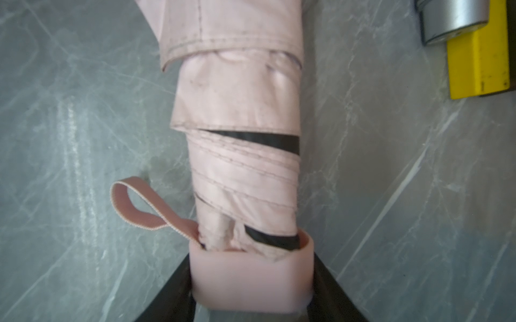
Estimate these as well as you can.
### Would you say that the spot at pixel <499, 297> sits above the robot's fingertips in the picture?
no

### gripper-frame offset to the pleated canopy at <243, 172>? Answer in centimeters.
left: 0.4, up: 5.8 and back: 1.2

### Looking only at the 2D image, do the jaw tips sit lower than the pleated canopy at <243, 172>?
yes

